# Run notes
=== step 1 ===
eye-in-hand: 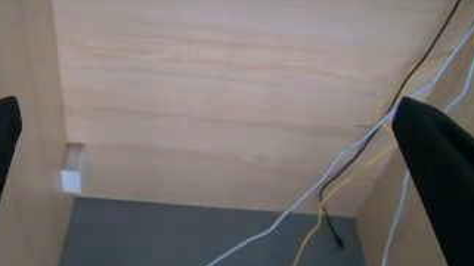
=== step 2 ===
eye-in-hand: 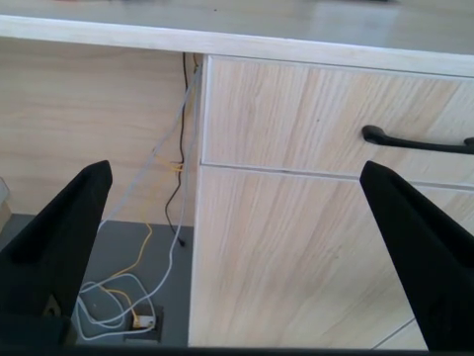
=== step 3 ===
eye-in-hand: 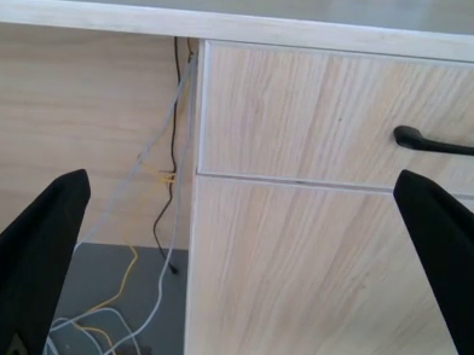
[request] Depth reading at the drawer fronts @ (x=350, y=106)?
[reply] It's about 32.1 centimetres away.
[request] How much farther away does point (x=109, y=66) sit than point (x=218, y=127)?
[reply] 53.5 centimetres.
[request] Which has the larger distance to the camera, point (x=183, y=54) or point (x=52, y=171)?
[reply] Point (x=52, y=171), I'd say.
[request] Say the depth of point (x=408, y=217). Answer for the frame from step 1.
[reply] About 111.7 centimetres from the camera.
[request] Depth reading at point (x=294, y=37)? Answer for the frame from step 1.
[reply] Point (x=294, y=37) sits about 95.4 centimetres away.
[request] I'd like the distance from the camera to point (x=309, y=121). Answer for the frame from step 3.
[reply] About 33.0 centimetres.
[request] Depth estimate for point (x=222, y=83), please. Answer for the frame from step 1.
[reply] The camera is 102.0 centimetres from point (x=222, y=83).
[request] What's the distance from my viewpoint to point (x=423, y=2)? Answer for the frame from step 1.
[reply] The depth is 91.8 centimetres.
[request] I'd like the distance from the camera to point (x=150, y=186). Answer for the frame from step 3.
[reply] Depth: 109.9 centimetres.
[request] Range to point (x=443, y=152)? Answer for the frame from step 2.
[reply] That's 34.3 centimetres.
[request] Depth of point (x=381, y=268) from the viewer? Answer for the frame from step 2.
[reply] Around 54.7 centimetres.
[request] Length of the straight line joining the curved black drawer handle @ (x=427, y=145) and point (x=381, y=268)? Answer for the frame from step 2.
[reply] About 27.7 centimetres, straight-line.
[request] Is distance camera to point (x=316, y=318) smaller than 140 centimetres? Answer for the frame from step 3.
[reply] Yes
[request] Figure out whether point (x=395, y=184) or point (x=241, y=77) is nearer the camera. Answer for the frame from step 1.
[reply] point (x=241, y=77)
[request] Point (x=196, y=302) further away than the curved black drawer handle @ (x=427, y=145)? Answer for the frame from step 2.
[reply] Yes
